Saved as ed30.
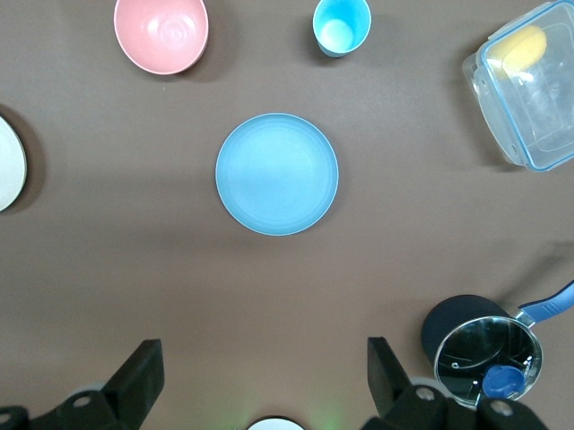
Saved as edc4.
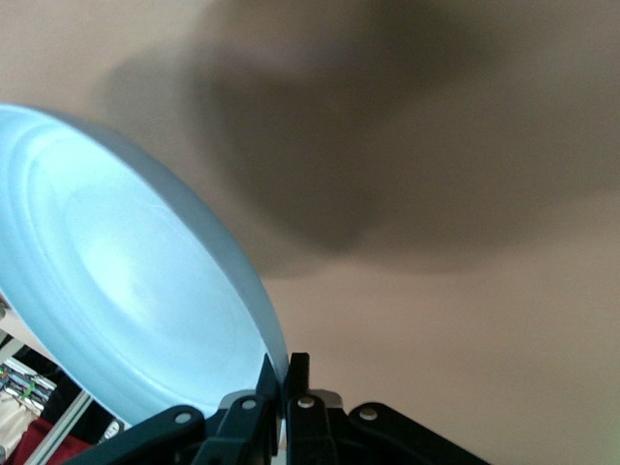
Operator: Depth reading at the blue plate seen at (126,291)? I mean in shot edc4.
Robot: about 19.7 centimeters
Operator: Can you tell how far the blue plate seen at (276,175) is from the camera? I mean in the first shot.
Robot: about 58.2 centimeters
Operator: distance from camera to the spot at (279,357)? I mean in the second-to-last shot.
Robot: about 66.3 centimeters
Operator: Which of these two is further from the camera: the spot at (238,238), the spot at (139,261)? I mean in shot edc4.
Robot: the spot at (238,238)
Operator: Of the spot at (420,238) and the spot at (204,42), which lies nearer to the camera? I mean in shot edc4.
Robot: the spot at (204,42)
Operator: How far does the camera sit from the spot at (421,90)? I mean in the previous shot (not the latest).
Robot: about 54.5 centimeters
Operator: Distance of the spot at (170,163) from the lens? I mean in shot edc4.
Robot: about 28.4 centimeters
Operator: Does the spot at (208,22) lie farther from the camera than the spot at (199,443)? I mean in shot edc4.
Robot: yes
